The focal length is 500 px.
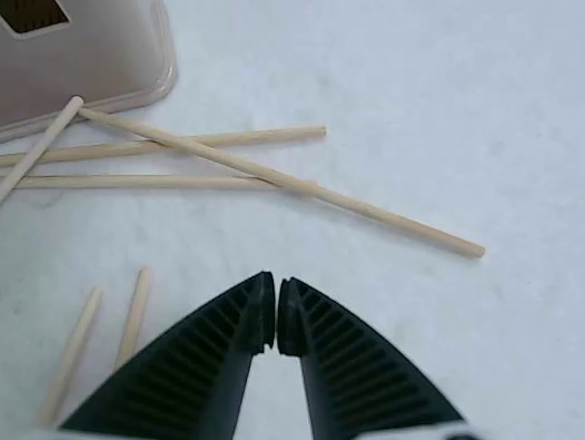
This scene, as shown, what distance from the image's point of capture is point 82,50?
0.215 metres

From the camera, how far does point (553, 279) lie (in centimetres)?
19.5

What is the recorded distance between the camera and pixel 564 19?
242 millimetres

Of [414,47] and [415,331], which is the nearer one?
[415,331]

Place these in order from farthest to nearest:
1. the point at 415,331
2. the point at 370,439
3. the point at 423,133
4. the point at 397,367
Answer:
the point at 423,133 > the point at 415,331 > the point at 397,367 > the point at 370,439

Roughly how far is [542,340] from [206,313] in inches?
5.33

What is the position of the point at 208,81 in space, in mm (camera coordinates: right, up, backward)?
(-42, 69, -254)

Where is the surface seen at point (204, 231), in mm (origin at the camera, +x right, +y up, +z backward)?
(-39, -5, -222)

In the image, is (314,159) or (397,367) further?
(314,159)

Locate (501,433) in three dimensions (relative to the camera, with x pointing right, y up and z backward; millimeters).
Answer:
(74, -76, -176)

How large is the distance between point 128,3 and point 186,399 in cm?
17.4

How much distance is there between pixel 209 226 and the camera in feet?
0.731

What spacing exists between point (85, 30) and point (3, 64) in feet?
0.125

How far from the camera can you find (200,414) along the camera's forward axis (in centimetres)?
8.6

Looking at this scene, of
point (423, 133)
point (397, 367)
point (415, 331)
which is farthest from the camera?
point (423, 133)

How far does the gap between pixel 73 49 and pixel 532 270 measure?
207 millimetres

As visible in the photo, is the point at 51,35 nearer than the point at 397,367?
No

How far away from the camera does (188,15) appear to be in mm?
274

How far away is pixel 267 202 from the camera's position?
0.735 ft

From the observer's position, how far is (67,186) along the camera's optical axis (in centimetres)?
24.0

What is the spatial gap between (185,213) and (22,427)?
106 millimetres

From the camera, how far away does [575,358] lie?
18.3 cm

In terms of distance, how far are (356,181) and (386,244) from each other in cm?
3.3
